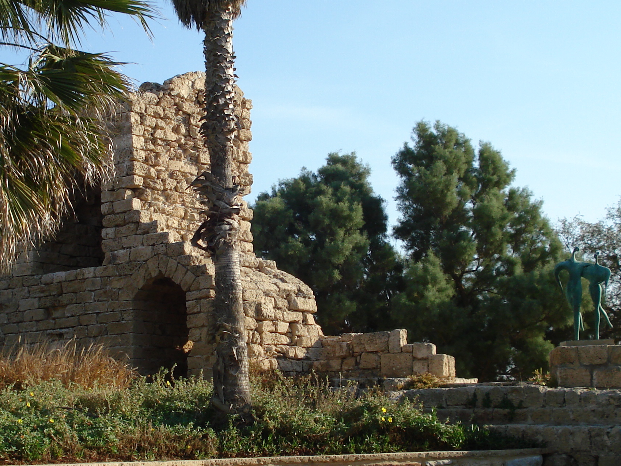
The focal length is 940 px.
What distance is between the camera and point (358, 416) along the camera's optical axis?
10.6m

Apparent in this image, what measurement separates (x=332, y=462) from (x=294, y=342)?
5.57 m

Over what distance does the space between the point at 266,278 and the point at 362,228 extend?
1741 centimetres

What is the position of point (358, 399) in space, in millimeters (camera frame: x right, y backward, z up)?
(581, -11788, -2070)

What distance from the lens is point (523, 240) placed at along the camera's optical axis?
1190 inches

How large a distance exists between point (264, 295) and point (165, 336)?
1.96 metres

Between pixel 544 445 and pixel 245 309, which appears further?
pixel 245 309

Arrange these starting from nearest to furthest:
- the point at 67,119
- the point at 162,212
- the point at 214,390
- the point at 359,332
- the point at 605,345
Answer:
the point at 67,119
the point at 214,390
the point at 605,345
the point at 162,212
the point at 359,332

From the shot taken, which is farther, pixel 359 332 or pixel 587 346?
pixel 359 332

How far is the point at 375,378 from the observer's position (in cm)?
1414

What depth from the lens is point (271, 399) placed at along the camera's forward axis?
413 inches

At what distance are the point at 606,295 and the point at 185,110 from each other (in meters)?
16.9

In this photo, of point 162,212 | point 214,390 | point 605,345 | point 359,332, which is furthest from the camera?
point 359,332

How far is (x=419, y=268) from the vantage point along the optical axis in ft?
93.4

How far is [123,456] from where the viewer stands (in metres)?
8.40

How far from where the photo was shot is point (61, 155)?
27.9ft

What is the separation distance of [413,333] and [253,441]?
19298mm

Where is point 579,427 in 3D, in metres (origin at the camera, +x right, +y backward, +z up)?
(3.03, -10.97, -2.20)

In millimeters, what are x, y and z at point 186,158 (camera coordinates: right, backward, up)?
(-2193, -16461, 1325)

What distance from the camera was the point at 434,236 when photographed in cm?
3036

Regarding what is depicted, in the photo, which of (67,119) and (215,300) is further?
(215,300)

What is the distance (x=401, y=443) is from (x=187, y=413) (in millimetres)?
2369

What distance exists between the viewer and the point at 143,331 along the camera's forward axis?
48.2ft
